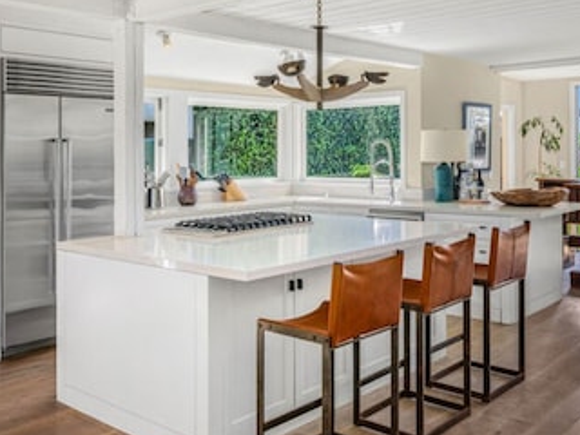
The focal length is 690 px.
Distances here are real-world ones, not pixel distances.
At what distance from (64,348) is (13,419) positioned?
1.34 ft

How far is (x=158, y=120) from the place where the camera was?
20.5 ft

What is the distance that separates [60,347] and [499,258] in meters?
2.34

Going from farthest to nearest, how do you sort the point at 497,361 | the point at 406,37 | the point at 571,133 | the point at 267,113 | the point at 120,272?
the point at 571,133 → the point at 267,113 → the point at 406,37 → the point at 497,361 → the point at 120,272

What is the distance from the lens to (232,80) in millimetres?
6552

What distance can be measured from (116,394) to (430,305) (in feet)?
4.99

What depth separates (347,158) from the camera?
703cm

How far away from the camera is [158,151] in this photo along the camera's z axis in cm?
623

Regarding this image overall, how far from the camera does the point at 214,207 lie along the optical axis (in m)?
5.75

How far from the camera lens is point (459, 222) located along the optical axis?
5.47m

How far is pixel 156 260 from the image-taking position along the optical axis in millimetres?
2963

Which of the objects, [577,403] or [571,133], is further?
[571,133]

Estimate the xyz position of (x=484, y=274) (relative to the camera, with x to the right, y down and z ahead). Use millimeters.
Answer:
(1058, 309, 3816)

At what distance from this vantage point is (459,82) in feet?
22.3

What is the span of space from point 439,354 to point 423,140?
7.08ft

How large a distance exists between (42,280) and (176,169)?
203 centimetres

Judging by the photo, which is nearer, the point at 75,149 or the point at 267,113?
the point at 75,149

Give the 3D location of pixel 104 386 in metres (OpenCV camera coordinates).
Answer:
(-0.90, 0.82, 3.35)

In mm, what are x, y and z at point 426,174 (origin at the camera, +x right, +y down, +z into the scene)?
(1263, -397, 6450)

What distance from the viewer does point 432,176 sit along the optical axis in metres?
6.49

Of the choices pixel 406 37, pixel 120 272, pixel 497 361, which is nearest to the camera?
pixel 120 272

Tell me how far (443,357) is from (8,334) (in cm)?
276

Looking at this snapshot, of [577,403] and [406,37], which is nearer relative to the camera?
[577,403]
